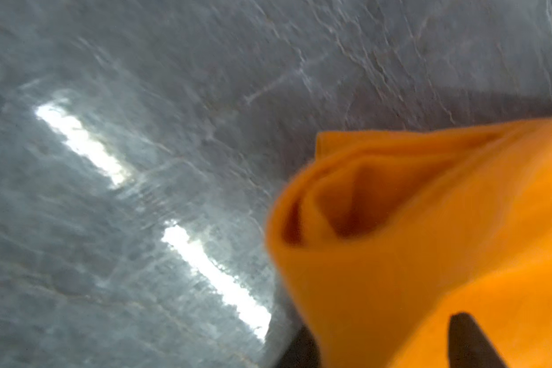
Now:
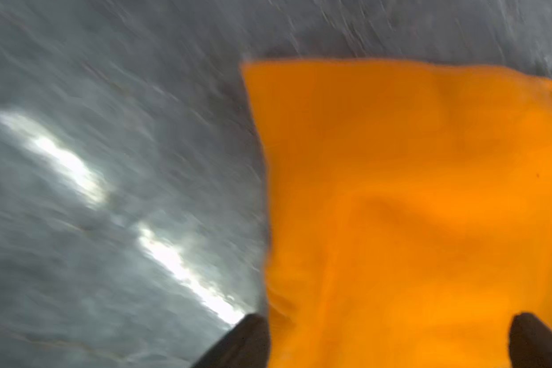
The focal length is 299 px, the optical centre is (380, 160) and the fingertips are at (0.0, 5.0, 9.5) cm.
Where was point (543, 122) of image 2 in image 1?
out of view
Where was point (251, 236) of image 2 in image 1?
[256, 292]
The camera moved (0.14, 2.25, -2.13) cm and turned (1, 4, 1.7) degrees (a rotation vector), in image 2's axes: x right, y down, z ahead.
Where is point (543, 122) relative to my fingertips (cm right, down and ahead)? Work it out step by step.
Same point in image 1: out of view, so can't triangulate
Depth ≈ 17.4 cm
Right of the camera = (x - centre x) · depth / focal length = (543 - 380) · 17.4 / 299 = 9.5 cm
Down from the camera = (y - centre y) · depth / focal length = (122 - 160) · 17.4 / 299 = -2.2 cm
From the fingertips = (right, down, depth) - fingertips = (9.5, -2.2, 17.4) - (0.0, 5.0, 9.5) = (9.5, -7.2, 7.9) cm
Would closing now pinch that exact spot? no
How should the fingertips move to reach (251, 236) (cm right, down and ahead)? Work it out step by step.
Same point in image 1: (256, 292)
Lens distortion: small
Corrected for the turn = (256, 292) rotated by (-1, -4, -1.7) degrees = (234, 307)
Parallax in y = 307 - 236 = 71 px
Pixels from centre = 307 - 160 = 147 px
Depth = (focal length · move down - pixels from centre · move ahead) / parallax = (299 · 2.25 - 147 · (-2.13)) / 71 = (672.75 - (-313.11)) / 71 = 985.86 / 71 = 13.9 cm
Right of the camera = (x - centre x) · depth / focal length = (251 - 380) · 13.9 / 299 = -6.0 cm
Down from the camera = (y - centre y) · depth / focal length = (236 - 160) · 13.9 / 299 = 3.5 cm
From the fingertips = (right, down, depth) - fingertips = (-6.0, 3.5, 13.9) - (0.0, 5.0, 9.5) = (-6.0, -1.5, 4.4) cm
Would closing now pinch that exact spot? no
